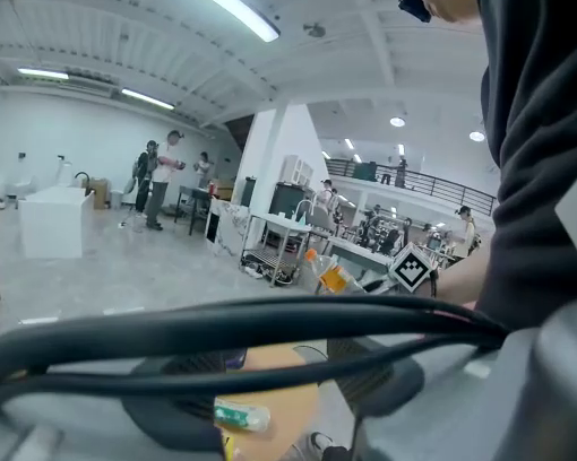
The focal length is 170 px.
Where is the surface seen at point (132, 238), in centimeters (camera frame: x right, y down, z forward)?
(-211.6, 9.2, 180.1)

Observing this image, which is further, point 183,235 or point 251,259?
point 183,235

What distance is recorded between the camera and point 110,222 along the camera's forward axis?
6.589 feet

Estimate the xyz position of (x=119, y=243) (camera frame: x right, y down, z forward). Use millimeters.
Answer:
(-2094, 137, 1547)

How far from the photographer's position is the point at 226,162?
492.2 cm

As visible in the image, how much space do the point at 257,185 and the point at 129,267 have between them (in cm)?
189.5

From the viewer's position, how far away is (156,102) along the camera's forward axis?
2.342 m

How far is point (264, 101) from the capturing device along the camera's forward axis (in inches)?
95.42

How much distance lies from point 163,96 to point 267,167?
2.908 m

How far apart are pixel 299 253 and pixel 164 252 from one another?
1.710 m

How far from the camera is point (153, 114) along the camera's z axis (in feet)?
9.216

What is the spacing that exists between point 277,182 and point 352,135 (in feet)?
15.811

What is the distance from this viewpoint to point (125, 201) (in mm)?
3070

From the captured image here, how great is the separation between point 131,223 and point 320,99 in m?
3.587

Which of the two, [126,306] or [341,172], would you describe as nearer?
[126,306]

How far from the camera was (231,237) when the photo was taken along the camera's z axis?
235.5cm

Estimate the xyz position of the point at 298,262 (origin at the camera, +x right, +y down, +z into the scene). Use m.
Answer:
(0.129, 0.423, 2.227)

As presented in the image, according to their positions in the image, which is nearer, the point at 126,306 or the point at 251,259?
the point at 126,306

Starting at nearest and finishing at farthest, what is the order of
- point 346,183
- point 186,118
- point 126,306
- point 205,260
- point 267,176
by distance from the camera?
point 126,306
point 205,260
point 267,176
point 186,118
point 346,183

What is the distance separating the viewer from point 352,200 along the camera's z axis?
7068 millimetres

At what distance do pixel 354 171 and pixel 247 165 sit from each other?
16.745ft

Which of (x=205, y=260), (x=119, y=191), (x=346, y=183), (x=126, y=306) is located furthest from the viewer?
(x=346, y=183)

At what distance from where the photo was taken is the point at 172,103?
2.694 metres
